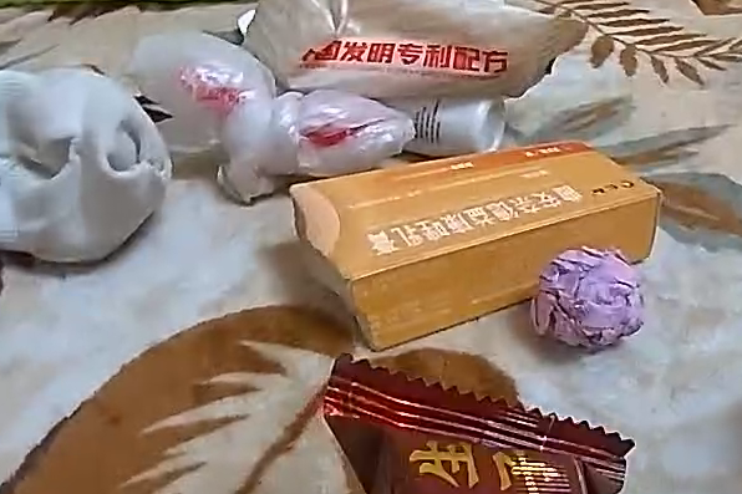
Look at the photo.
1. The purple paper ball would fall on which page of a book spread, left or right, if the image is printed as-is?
right
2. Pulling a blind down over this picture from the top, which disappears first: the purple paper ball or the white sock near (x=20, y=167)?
the white sock
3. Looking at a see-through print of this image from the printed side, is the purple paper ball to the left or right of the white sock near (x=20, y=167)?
right
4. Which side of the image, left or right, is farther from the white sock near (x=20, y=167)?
right
